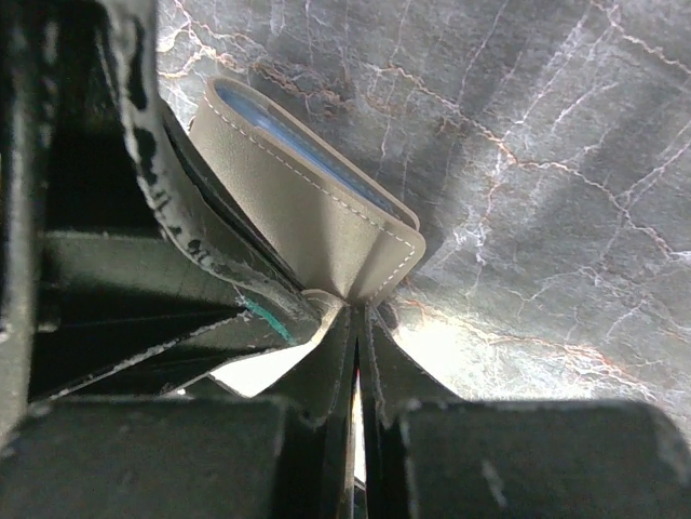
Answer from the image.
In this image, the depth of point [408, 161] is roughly 13.1cm.
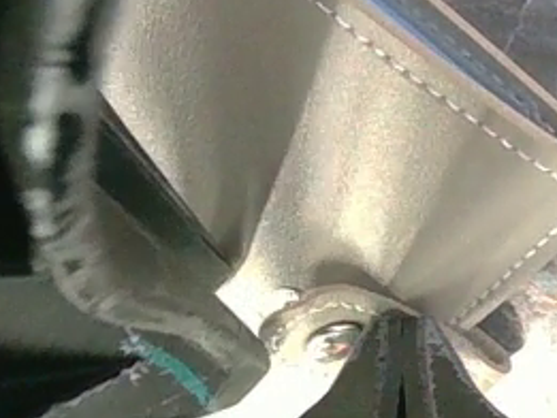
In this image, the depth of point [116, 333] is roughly 10.6cm.
